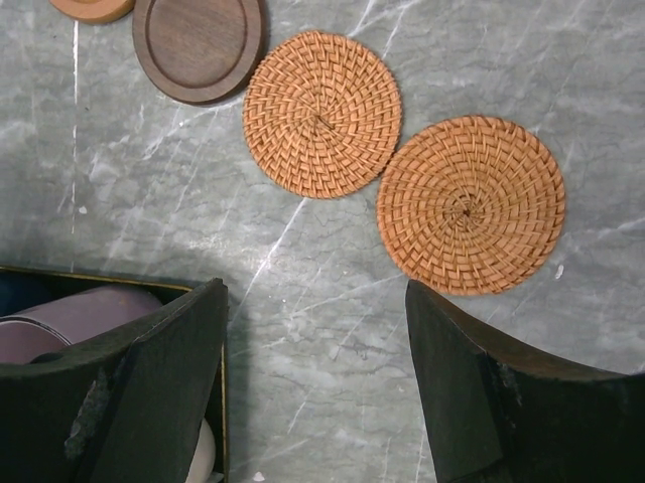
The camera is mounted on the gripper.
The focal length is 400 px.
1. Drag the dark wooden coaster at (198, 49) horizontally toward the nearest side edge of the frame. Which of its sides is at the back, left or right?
right
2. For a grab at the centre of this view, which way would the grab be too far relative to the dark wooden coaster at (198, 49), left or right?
right
